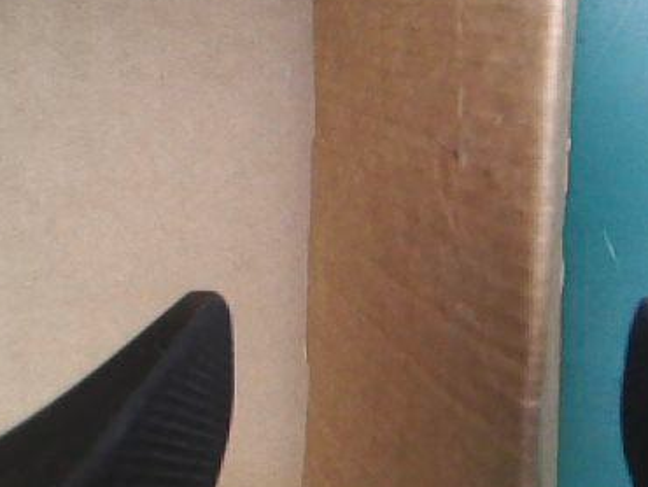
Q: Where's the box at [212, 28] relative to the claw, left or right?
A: left
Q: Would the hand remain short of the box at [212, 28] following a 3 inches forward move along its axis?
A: yes
